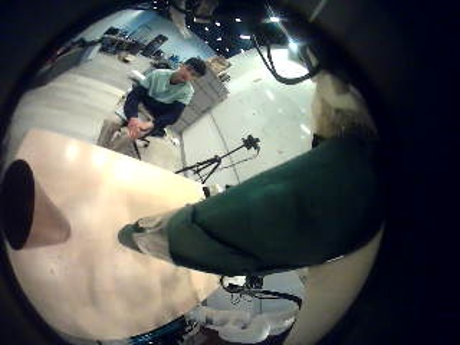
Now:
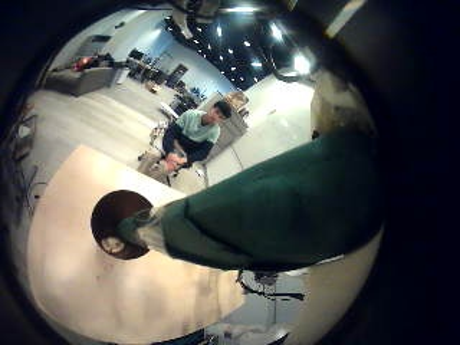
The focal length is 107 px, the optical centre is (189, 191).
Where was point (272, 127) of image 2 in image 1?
[256, 95]
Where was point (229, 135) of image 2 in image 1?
[207, 101]
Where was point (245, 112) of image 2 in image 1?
[225, 77]
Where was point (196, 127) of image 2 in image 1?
[164, 87]
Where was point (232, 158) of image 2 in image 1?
[210, 125]
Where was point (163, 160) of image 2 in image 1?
[124, 126]
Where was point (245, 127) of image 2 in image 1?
[225, 92]
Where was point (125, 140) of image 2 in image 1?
[90, 113]
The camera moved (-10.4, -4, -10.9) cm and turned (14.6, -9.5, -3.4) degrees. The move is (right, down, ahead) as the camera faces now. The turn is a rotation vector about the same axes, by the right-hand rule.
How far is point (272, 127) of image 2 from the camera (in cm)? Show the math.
Match in image 1: (256, 95)
Lens distortion: too large to triangulate
Depth by eye ≈ 142.2 cm
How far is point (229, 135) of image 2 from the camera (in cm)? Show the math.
Match in image 1: (207, 101)
Lens distortion: too large to triangulate
Depth by eye ≈ 202.6 cm
